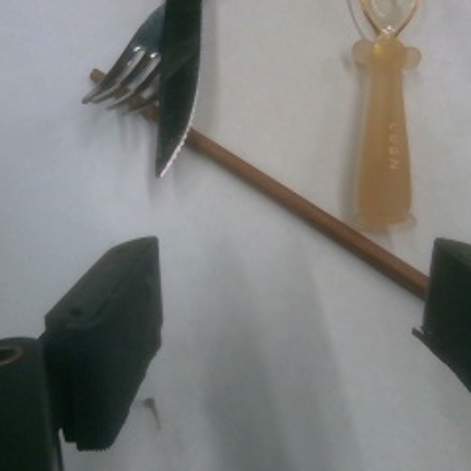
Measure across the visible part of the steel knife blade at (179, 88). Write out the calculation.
Actual size ≈ 1.2 cm
Edge pixels: (159, 87), (194, 89)
Size in pixels = sqrt((194 - 159)^2 + (89 - 87)^2) = 35 px
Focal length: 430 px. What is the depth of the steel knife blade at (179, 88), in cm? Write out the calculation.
Distance from the camera = focal length * actual size / size in pixels = 430 * 1.2 / 35 = 14.7 cm
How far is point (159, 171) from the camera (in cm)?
13.7
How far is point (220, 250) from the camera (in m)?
0.143
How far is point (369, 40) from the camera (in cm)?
17.8
